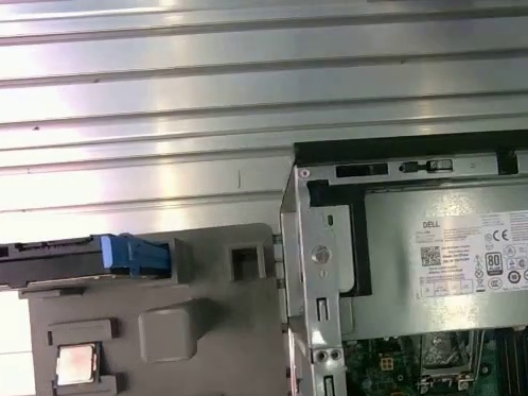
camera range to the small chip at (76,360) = 36 centimetres
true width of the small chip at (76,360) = 3 centimetres
